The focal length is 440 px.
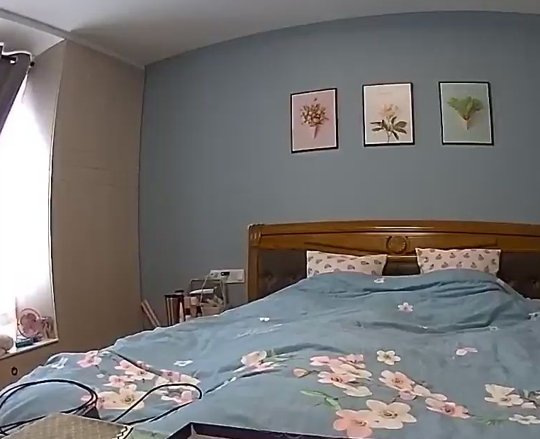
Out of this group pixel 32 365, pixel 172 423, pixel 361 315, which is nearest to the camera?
pixel 172 423

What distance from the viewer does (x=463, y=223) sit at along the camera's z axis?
86.64 inches

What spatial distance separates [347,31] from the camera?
2.629 metres

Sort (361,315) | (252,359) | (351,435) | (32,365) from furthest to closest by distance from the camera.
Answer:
(32,365)
(361,315)
(252,359)
(351,435)

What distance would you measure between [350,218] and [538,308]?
1.187 m

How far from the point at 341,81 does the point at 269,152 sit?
2.065ft

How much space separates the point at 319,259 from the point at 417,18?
164.8 cm

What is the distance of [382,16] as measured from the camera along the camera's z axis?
8.353 ft

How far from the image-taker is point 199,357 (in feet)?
3.989

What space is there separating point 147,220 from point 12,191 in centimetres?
103.4

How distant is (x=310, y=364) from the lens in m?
0.864

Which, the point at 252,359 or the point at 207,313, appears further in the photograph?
the point at 207,313

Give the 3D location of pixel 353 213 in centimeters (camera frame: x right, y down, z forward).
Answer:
(48.3, -3.8, 252.0)

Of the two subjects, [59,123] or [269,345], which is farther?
[59,123]

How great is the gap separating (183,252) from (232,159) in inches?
27.72

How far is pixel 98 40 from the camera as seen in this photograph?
8.819 ft

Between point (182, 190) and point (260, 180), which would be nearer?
point (260, 180)

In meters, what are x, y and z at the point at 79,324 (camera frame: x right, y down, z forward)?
(-1.225, 0.581, 2.532)

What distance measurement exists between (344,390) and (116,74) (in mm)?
2953

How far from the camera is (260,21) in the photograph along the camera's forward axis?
8.914 ft

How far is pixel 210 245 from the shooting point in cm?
289.8

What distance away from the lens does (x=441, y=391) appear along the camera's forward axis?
0.803 m

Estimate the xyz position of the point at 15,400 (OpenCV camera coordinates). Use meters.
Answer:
(-0.628, 0.368, 0.848)
